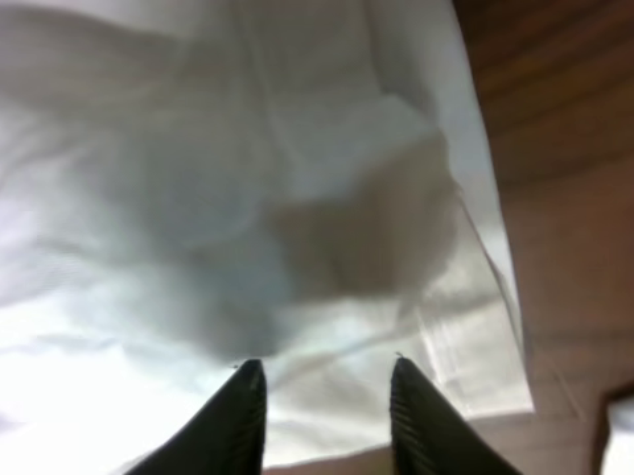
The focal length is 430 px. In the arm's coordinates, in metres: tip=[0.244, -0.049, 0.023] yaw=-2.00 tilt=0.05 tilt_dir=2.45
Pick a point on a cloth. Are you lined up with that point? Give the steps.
Cloth: pixel (188, 211)
Spot straight below the gripper: (330, 300)
Error right in the image ~ -0.037 m
Error up in the image ~ 0.028 m
Image right, in the arm's axes = (cos(yaw), sin(yaw)) = (cos(-2.00), sin(-2.00)) = (-0.416, -0.909)
Image up, in the arm's axes = (-sin(yaw), cos(yaw)) = (0.909, -0.416)
Move = error right * image right + error up * image up = -0.037 * (-0.416, -0.909) + 0.028 * (0.909, -0.416) = (0.041, 0.022) m
Target = tip + move = (0.244, -0.049) + (0.041, 0.022) = (0.285, -0.027) m
Distance to move = sqrt(0.041**2 + 0.022**2) = 0.047 m
Lined up (within 0.02 m)? 0.047 >= 0.02, so no
